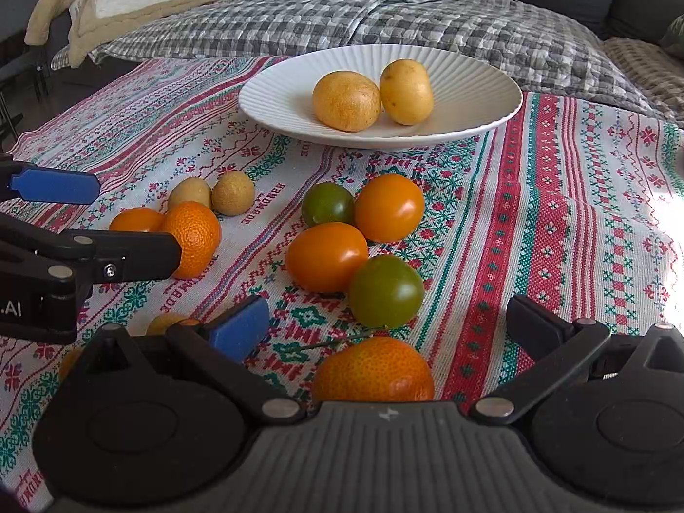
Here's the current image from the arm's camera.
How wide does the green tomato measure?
3.0 cm
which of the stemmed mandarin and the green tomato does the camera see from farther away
the green tomato
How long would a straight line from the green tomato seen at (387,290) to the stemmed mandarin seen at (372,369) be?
4.1 cm
